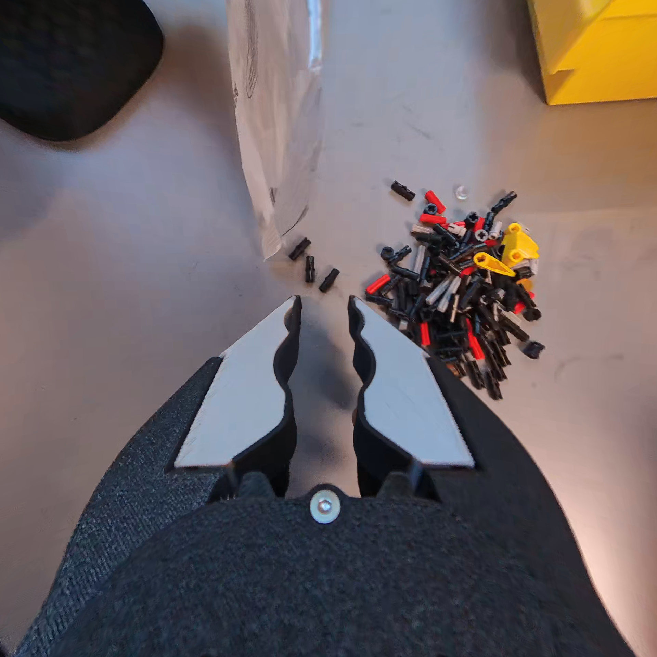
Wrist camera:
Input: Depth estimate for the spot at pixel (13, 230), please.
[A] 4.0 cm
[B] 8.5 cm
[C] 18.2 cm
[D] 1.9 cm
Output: [C]
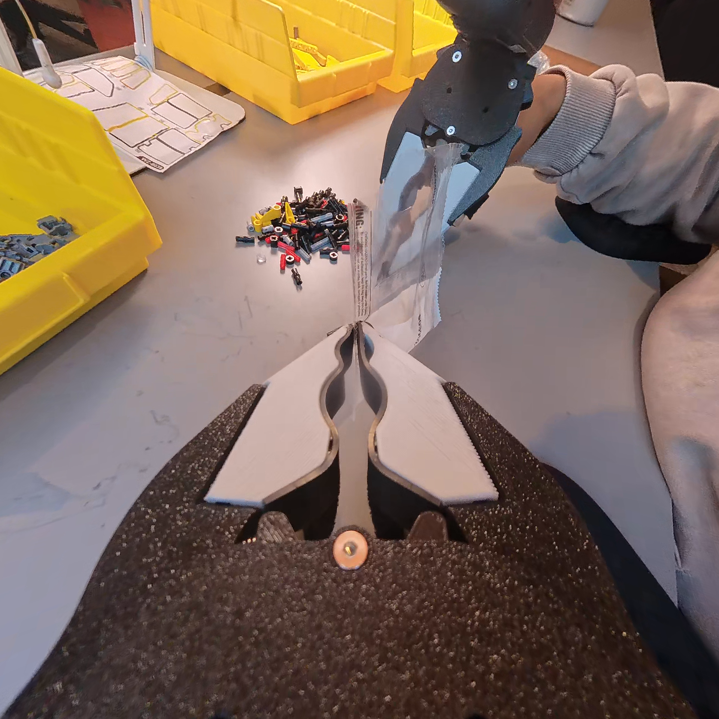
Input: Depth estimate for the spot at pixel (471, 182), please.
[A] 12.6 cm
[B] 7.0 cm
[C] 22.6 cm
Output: [C]
